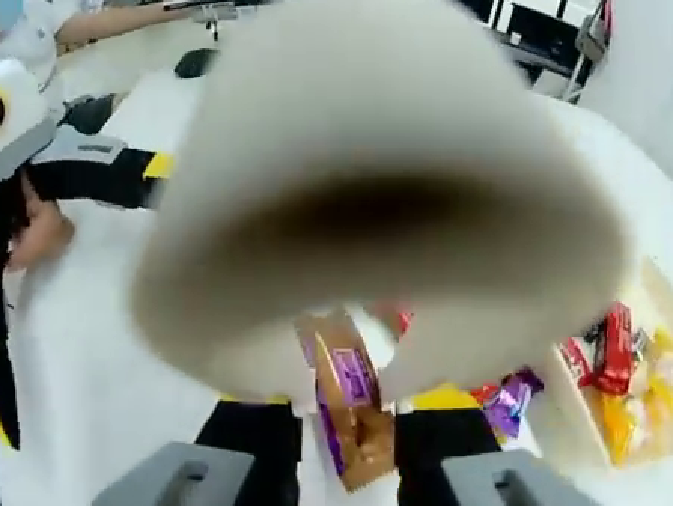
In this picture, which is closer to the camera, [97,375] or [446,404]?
[446,404]

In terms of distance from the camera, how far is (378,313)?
6.61 inches

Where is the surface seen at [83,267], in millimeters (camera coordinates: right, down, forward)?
(-166, 13, 160)

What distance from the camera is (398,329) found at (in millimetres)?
162

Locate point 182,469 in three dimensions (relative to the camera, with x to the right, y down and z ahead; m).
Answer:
(-0.032, 0.045, 0.049)

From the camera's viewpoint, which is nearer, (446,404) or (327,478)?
(446,404)

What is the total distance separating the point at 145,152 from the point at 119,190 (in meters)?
0.026

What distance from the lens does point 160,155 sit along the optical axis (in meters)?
0.149

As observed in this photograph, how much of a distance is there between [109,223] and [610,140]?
912 mm

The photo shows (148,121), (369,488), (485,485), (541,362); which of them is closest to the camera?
(485,485)

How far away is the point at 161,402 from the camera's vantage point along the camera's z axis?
121 mm

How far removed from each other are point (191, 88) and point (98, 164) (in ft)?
0.937

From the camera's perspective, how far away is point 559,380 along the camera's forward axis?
0.411 feet

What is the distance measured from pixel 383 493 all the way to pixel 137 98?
479 mm

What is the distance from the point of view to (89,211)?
0.628ft

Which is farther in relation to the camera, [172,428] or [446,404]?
[172,428]

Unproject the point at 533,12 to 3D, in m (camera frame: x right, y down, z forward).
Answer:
(1.870, -2.240, 1.917)

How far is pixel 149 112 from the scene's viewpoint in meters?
0.304

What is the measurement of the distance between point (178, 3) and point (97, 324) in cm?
59.0

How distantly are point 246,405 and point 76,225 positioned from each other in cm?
20.7

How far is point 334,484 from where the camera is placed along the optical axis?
110mm

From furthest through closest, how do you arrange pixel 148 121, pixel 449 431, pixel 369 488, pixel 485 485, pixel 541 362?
pixel 148 121 > pixel 541 362 > pixel 369 488 > pixel 449 431 > pixel 485 485

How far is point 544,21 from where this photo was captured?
1.817 m
